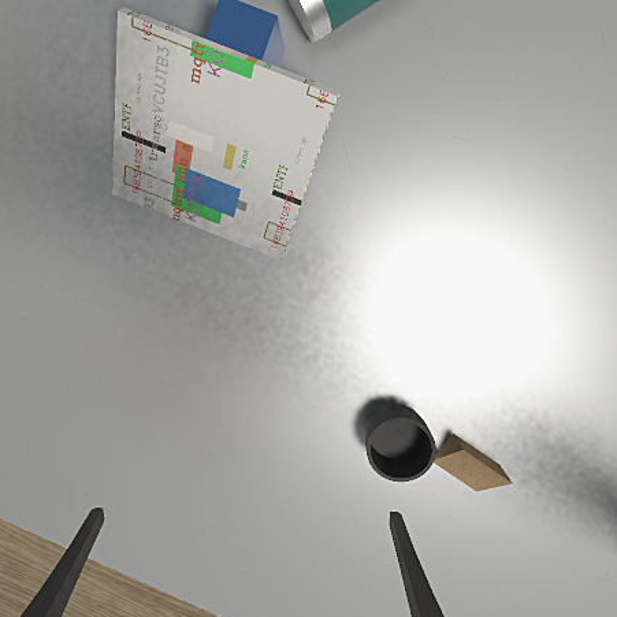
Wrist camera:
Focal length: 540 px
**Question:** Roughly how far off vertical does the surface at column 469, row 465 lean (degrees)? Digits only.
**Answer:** 44

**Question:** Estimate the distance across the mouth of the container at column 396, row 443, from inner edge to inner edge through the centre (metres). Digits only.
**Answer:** 0.054

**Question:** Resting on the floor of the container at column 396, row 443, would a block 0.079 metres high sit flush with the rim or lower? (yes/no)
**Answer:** No

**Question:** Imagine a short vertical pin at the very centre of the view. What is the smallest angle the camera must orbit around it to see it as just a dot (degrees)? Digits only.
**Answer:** 10

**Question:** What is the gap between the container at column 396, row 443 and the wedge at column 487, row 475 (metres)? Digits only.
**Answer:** 0.016

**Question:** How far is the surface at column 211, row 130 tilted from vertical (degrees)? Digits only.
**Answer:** 56

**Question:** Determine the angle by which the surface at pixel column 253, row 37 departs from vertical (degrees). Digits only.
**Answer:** 90

